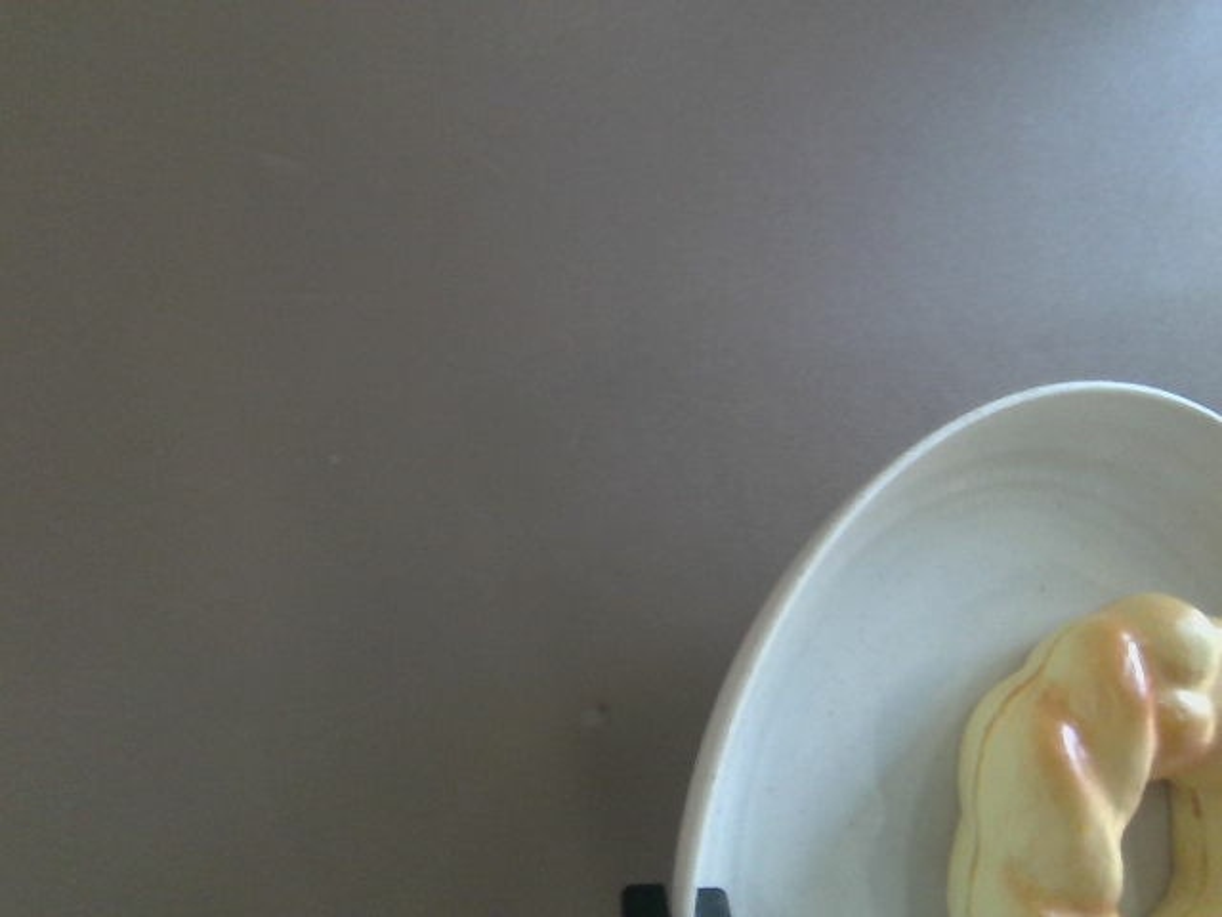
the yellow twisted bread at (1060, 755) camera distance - 18 cm
